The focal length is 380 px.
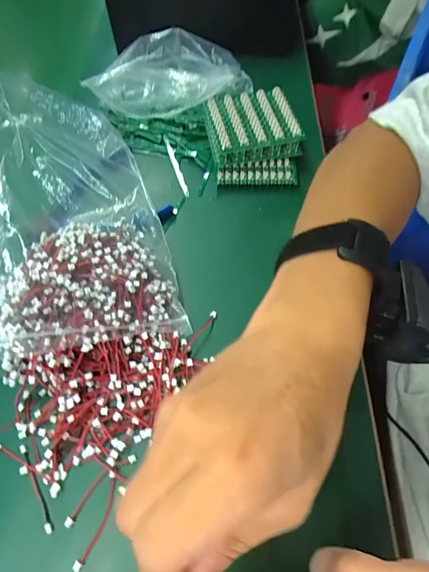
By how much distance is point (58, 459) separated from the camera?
25.6 centimetres

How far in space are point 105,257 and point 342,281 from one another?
7.17 inches

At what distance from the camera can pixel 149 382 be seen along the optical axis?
27.6cm

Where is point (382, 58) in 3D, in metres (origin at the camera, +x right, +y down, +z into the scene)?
(0.462, -0.624, 1.035)

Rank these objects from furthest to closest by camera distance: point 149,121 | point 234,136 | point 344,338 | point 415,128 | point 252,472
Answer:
point 149,121 > point 234,136 > point 415,128 > point 344,338 > point 252,472

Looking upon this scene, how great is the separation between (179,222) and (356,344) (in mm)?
235

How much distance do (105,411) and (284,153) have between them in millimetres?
289

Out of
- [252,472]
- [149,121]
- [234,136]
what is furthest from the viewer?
[149,121]

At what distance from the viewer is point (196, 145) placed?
0.412 meters

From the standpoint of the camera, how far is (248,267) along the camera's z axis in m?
0.348

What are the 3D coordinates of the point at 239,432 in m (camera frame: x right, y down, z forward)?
(0.009, 0.050, 0.128)

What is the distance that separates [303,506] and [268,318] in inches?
3.23

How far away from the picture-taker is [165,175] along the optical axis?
0.403m

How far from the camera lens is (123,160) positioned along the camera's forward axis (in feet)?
1.203

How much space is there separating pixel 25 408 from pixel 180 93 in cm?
36.3

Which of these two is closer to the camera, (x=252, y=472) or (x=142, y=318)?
(x=252, y=472)

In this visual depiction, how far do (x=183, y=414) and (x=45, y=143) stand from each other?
10.29 inches

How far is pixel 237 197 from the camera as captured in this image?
0.377 m

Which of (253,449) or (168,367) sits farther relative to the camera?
(168,367)

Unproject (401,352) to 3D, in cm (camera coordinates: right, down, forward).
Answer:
(10.6, 3.8, 21.2)

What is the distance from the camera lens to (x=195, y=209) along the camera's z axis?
375mm

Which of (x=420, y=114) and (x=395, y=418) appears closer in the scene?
(x=420, y=114)

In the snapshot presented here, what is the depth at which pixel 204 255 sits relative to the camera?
35.0 cm
